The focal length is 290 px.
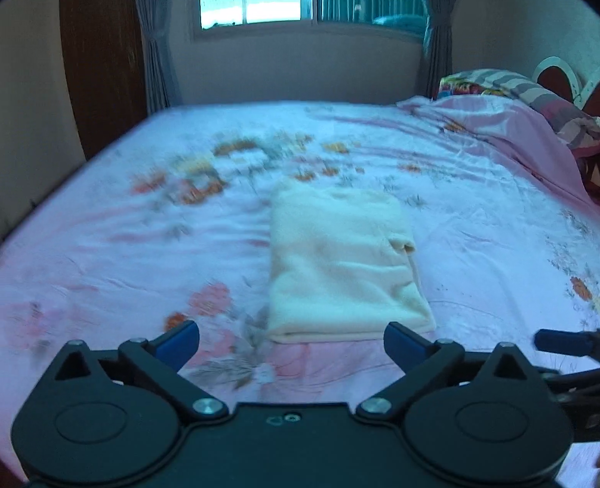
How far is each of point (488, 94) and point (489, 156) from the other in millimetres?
300

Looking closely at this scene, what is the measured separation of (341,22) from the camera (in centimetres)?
146.6

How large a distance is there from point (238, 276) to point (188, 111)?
1104 millimetres

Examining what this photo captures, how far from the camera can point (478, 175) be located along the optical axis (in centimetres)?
61.0

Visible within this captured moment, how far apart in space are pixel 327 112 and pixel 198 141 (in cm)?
50.2

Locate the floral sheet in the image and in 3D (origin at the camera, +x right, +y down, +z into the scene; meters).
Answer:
(473, 210), at (0.339, -0.068, 0.484)

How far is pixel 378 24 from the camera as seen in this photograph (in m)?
1.462

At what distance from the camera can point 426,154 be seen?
69.2cm

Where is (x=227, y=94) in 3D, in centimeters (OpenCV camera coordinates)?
(-49.3, -104.1, 174.8)

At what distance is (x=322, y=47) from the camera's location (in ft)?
5.107

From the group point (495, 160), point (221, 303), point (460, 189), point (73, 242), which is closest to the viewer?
point (221, 303)

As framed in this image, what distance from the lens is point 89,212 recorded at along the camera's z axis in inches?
19.74

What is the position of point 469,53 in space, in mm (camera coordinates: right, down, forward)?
(1188, -1351, 1407)

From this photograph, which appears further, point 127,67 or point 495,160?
point 127,67

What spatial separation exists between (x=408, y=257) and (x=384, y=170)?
30.3cm

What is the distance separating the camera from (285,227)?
378 mm

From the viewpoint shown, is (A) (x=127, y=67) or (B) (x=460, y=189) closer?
(B) (x=460, y=189)

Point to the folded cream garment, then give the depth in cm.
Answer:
(340, 260), 34.3 cm

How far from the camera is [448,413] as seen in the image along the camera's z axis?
0.051 metres
